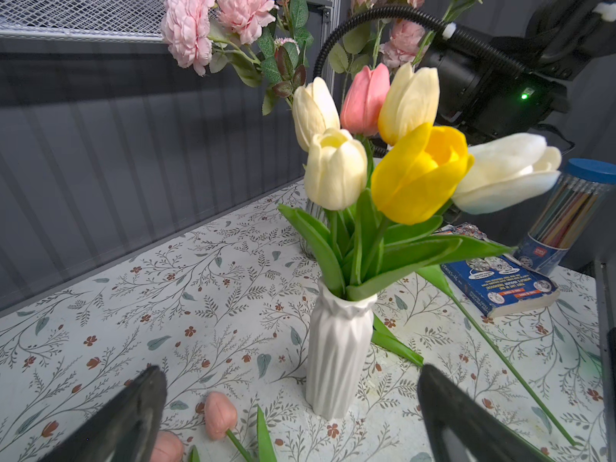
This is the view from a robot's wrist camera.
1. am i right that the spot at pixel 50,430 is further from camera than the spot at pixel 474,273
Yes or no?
No.
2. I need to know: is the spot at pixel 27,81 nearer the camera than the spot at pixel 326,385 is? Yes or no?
No.
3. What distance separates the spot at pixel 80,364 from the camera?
From where the picture was taken, the spot at pixel 80,364 is about 328 mm away.
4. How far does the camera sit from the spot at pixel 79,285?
From the viewpoint of this photo, the spot at pixel 79,285 is 431 mm away.
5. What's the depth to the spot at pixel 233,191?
The spot at pixel 233,191 is at a depth of 697 mm.
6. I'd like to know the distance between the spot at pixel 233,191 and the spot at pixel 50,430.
The distance from the spot at pixel 233,191 to the spot at pixel 50,430 is 535 mm.
